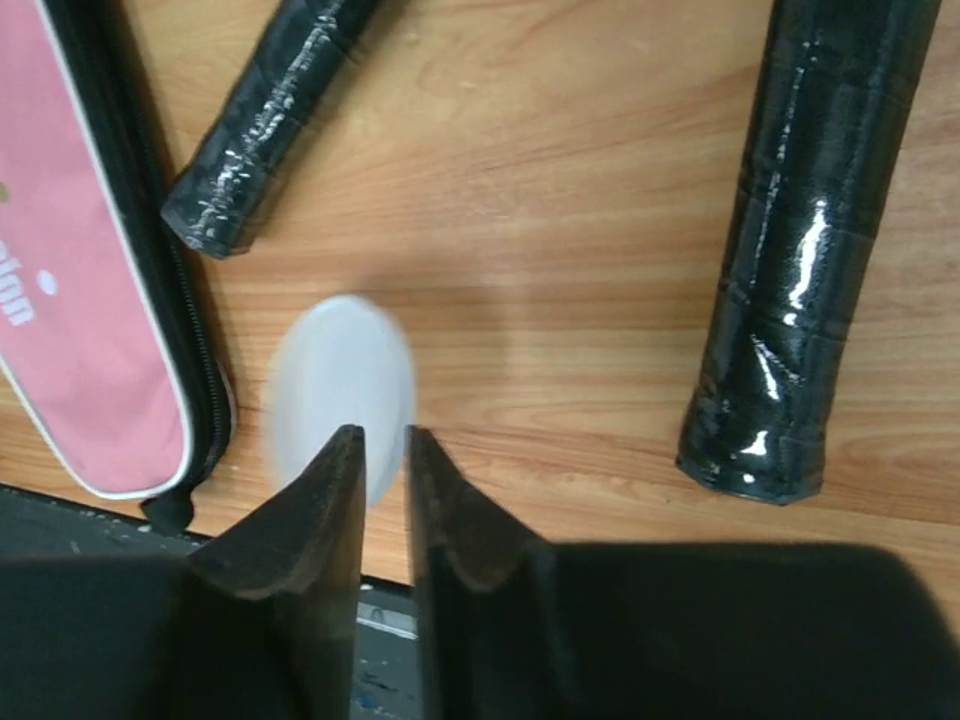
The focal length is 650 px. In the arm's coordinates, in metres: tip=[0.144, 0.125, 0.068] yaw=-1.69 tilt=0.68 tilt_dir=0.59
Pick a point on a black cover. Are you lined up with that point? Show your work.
Black cover: pixel (843, 56)
Going straight down, the gripper lands at: (463, 350)
Error right in the image ≈ 0.080 m
Error up in the image ≈ 0.078 m
Image right, in the arm's axes = (cos(yaw), sin(yaw)) = (cos(-1.69), sin(-1.69)) = (-0.119, -0.993)
Image up, in the arm's axes = (-sin(yaw), cos(yaw)) = (0.993, -0.119)
Move = error right * image right + error up * image up = 0.080 * (-0.119, -0.993) + 0.078 * (0.993, -0.119) = (0.068, -0.089) m
Goal = tip + move = (0.144, 0.125) + (0.068, -0.089) = (0.212, 0.036) m
Length of the move = sqrt(0.068^2 + (-0.089)^2) = 0.112 m
Lined up (within 0.02 m)? 0.112 >= 0.02, so no
